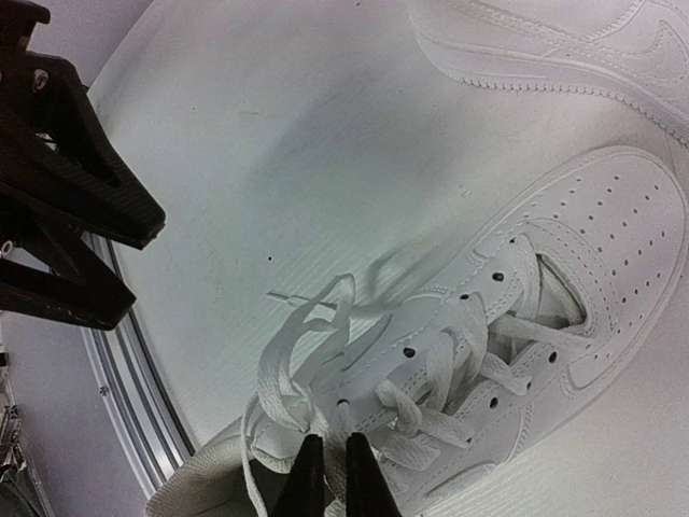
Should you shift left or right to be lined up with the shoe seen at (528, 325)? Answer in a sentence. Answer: The lateral correction needed for the shoe seen at (528, 325) is to the right.
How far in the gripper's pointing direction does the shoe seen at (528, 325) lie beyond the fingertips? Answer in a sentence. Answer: Measured along the approach axis, the fingertips are short of the shoe seen at (528, 325) by 2.4 cm.
